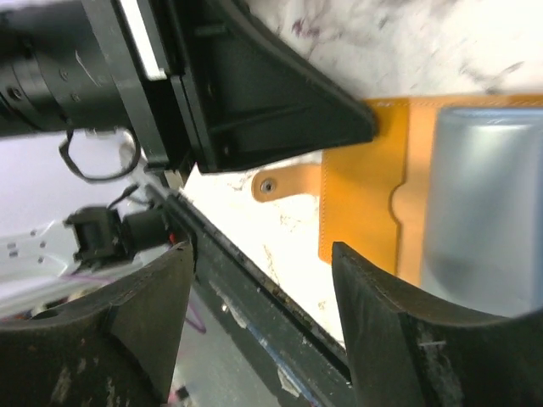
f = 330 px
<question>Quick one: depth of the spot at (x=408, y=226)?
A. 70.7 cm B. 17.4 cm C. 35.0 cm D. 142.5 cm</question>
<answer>B</answer>
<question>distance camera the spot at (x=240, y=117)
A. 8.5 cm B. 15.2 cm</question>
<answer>B</answer>
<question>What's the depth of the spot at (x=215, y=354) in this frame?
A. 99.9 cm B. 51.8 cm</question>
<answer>B</answer>
